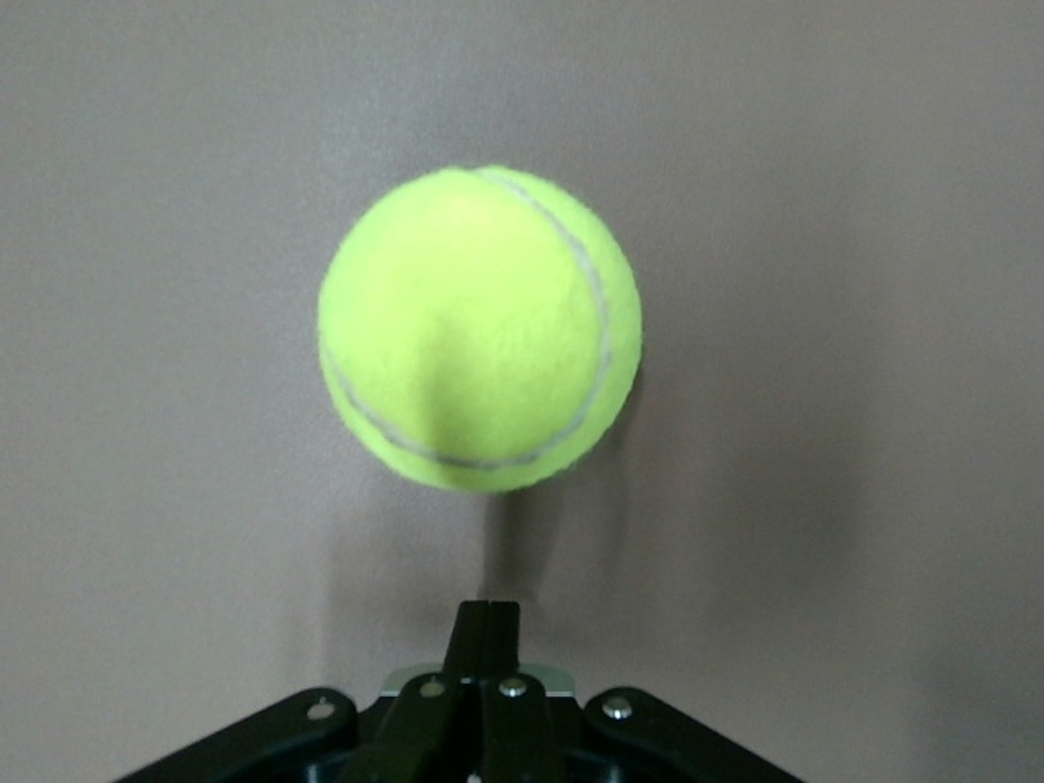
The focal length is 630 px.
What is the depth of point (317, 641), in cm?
16.3
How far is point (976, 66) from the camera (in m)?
0.155
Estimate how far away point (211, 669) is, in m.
0.163
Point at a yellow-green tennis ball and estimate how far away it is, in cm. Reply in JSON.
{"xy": [480, 309], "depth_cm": 11.0}
